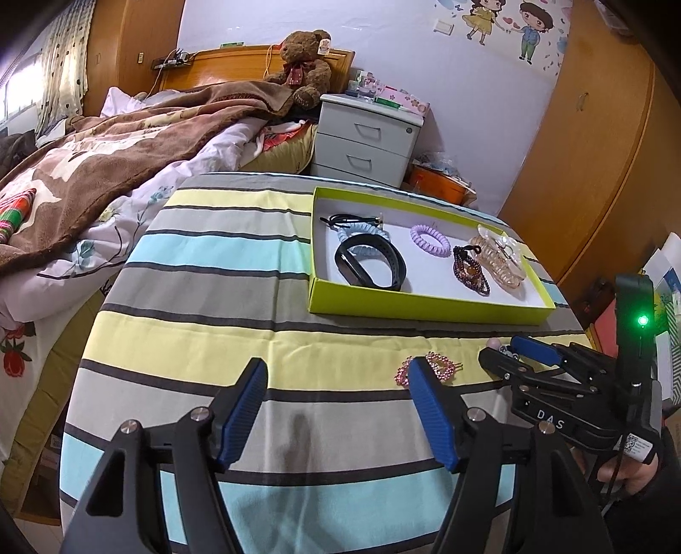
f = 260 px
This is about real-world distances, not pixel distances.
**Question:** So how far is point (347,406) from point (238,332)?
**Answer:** 3.5 inches.

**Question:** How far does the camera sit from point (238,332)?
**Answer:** 6.8 inches.

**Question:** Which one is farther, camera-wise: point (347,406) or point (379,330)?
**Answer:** Point (379,330).

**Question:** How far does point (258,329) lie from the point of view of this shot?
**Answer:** 7.0 inches.

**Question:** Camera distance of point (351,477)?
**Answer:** 4.8 inches.

